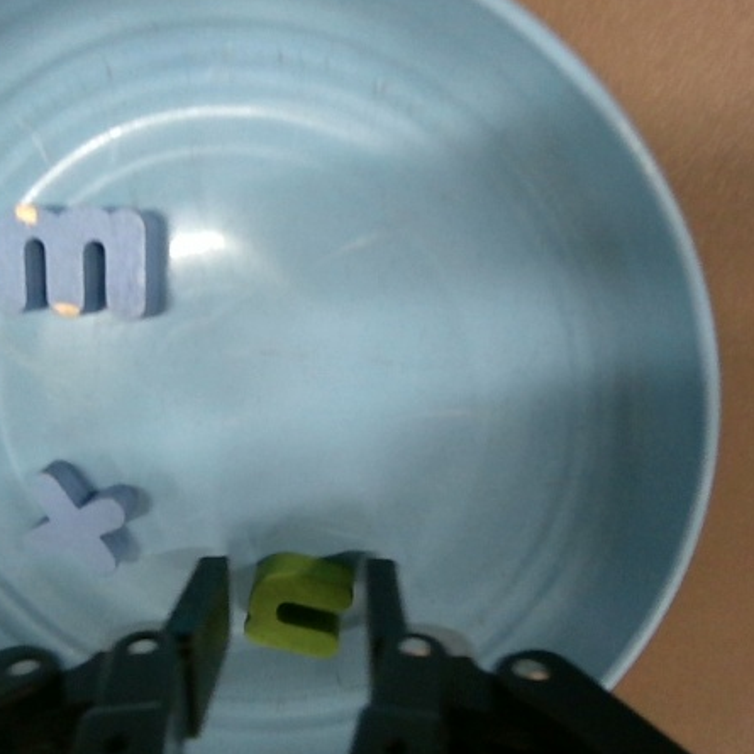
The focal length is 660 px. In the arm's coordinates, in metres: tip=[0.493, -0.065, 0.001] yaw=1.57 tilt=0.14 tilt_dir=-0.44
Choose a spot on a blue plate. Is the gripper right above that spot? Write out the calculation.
Blue plate: pixel (426, 354)
Spot straight below the gripper: (294, 619)
Offset right in the picture ≈ 0.032 m
Offset up in the picture ≈ 0.067 m
Picture right, in the arm's axes = (cos(yaw), sin(yaw)) = (cos(1.57), sin(1.57)) = (0.001, 1.000)
Picture up, in the arm's axes = (-sin(yaw), cos(yaw)) = (-1.000, 0.001)
Move = offset right * picture right + offset up * picture up = 0.032 * (0.001, 1.000) + 0.067 * (-1.000, 0.001) = (-0.067, 0.032) m
Target = tip + move = (0.493, -0.065) + (-0.067, 0.032) = (0.426, -0.033) m
Distance to move = sqrt((-0.067)^2 + 0.032^2) = 0.074 m
Lined up (within 0.02 m)? 0.074 >= 0.02, so no
